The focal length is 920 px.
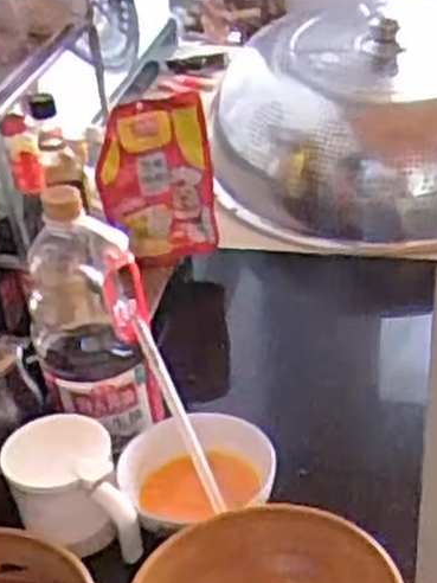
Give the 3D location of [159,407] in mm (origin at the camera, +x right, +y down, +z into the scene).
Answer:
(-61, 120, 959)

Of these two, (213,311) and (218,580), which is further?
(213,311)

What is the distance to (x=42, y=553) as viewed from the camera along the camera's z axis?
2.672 ft

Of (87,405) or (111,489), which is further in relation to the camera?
(87,405)

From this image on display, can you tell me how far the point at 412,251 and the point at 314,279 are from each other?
14.5 centimetres

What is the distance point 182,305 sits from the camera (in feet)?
4.34

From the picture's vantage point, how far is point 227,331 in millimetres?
1367

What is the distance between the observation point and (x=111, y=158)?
1.20 metres

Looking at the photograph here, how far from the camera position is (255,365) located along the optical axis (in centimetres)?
140.3

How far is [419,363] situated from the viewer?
1419 millimetres

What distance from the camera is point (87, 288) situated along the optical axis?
35.80 inches

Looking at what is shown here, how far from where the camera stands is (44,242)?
2.853ft

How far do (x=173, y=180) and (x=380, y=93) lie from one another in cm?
34.3

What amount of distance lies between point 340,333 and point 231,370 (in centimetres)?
17.5

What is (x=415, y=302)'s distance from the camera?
1364 mm

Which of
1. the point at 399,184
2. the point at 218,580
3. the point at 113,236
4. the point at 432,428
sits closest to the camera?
the point at 218,580

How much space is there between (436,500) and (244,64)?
0.79 m

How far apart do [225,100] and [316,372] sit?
44.4 cm

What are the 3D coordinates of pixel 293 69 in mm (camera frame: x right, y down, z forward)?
(113, -327, 1414)

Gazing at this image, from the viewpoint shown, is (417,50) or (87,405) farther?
(417,50)

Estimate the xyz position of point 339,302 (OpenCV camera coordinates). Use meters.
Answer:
(0.179, 0.016, 1.358)

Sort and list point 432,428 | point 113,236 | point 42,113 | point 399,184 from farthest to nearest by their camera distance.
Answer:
point 432,428 > point 399,184 > point 42,113 > point 113,236

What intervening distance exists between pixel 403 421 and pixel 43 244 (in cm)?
78.3
